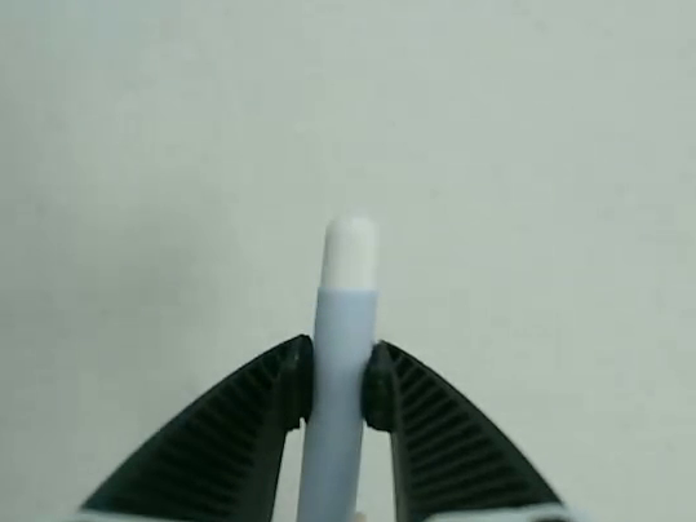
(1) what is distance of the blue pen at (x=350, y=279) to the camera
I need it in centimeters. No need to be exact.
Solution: Looks like 13 cm.
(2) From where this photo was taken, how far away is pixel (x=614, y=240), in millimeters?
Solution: Somewhere near 237 mm.
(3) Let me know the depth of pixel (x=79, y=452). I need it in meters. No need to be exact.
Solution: Roughly 0.23 m from the viewpoint.
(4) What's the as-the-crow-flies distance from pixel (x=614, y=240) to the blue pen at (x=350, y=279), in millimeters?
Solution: Looks like 151 mm.
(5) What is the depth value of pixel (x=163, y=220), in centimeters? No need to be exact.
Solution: Estimated at 23 cm.
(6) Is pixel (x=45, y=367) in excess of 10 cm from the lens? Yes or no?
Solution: yes
